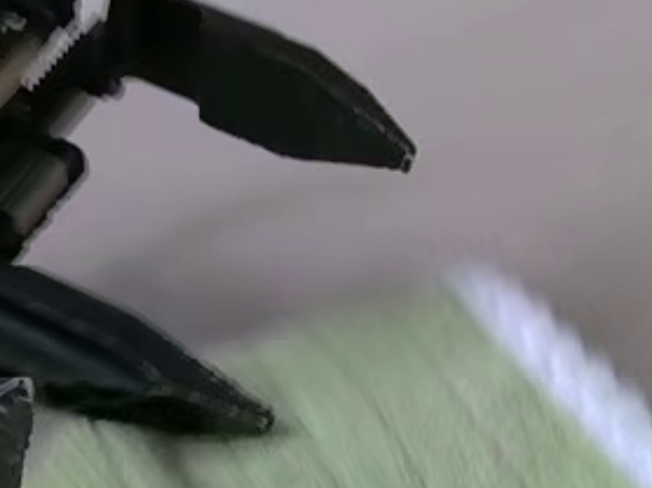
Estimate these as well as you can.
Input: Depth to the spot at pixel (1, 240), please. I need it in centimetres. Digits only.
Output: 18.2
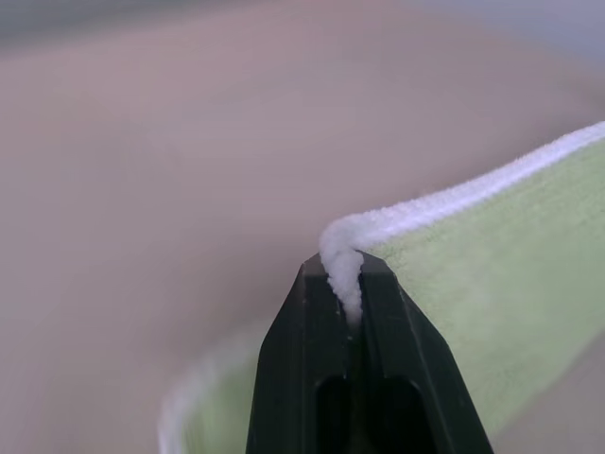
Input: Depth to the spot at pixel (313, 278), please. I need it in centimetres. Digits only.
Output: 7.4
